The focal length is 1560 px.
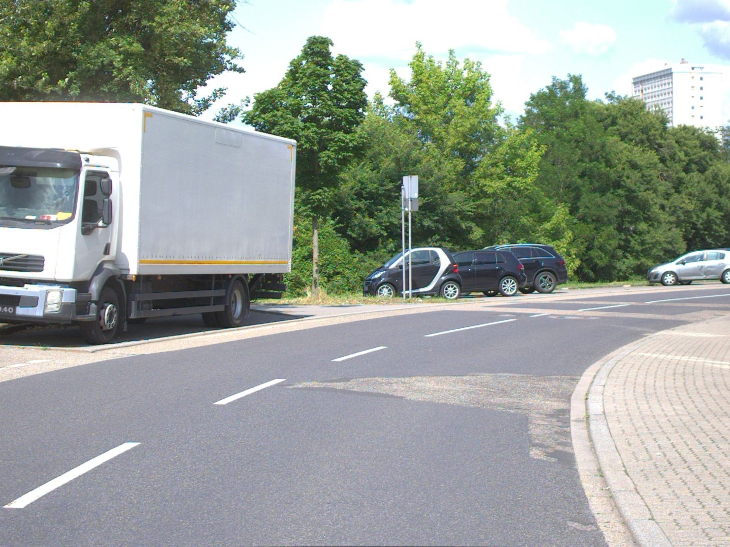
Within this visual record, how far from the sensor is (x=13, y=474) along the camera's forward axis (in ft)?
34.0

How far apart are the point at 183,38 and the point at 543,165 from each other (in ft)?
130

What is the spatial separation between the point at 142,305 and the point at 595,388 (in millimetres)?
8067

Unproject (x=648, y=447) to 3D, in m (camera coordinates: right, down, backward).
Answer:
(2.29, 1.40, -12.63)

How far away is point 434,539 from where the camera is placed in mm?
8462

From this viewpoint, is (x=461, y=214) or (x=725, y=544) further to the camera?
(x=461, y=214)

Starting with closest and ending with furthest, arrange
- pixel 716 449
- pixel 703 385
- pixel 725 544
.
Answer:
pixel 725 544 → pixel 716 449 → pixel 703 385

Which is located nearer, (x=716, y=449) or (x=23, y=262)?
(x=716, y=449)

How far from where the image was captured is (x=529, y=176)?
220 feet

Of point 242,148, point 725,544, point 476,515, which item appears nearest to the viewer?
point 725,544

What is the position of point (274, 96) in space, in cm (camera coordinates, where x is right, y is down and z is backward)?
(-236, -458, -4072)

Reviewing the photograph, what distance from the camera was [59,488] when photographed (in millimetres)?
9747

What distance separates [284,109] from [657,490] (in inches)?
1217

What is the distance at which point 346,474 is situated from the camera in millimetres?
10598

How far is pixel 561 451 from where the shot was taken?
12.4 m

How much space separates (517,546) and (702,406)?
8.07 meters

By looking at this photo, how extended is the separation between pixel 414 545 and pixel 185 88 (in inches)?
894

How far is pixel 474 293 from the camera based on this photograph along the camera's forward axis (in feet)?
146

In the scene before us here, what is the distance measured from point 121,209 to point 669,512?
13945 millimetres

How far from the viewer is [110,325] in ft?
73.8

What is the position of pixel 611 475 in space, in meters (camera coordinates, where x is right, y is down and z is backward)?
(1.78, 1.45, -11.29)

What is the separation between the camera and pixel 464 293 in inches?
1747

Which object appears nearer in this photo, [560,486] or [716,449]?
[560,486]
